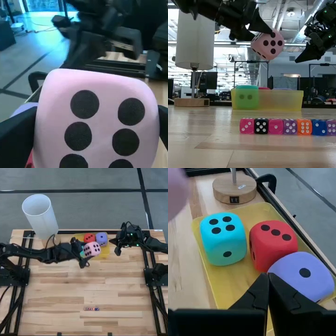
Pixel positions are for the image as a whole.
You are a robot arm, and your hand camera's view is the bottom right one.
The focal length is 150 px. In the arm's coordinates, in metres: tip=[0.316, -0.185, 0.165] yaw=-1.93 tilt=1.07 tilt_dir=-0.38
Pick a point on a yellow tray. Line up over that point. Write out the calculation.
Yellow tray: at (226, 290)
Going straight down, the gripper lands at: (254, 335)
Gap right in the picture ≈ -0.054 m
Gap up in the picture ≈ 0.077 m
Picture right, in the arm's axes = (cos(yaw), sin(yaw)) = (cos(-1.93), sin(-1.93)) = (-0.352, -0.936)
Picture up, in the arm's axes = (-sin(yaw), cos(yaw)) = (0.936, -0.352)
Move = gap right × picture right + gap up × picture up = -0.054 × (-0.352, -0.936) + 0.077 × (0.936, -0.352) = (0.091, 0.023) m
New position = tip + move = (0.316, -0.185) + (0.091, 0.023) = (0.407, -0.162) m
Distance to move = √(0.091² + 0.023²) = 0.094 m
Lined up already (within 0.02 m)? 0.094 ≥ 0.02, so no
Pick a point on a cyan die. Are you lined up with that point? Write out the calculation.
Cyan die: at (222, 238)
Going straight down, the gripper lands at: (254, 335)
Gap right in the picture ≈ -0.061 m
Gap up in the picture ≈ 0.134 m
Picture right, in the arm's axes = (cos(yaw), sin(yaw)) = (cos(-1.93), sin(-1.93)) = (-0.352, -0.936)
Picture up, in the arm's axes = (-sin(yaw), cos(yaw)) = (0.936, -0.352)
Move = gap right × picture right + gap up × picture up = -0.061 × (-0.352, -0.936) + 0.134 × (0.936, -0.352) = (0.147, 0.010) m
New position = tip + move = (0.316, -0.185) + (0.147, 0.010) = (0.463, -0.175) m
Distance to move = √(0.147² + 0.010²) = 0.147 m
Lined up (within 0.02 m)? 0.147 ≥ 0.02, so no
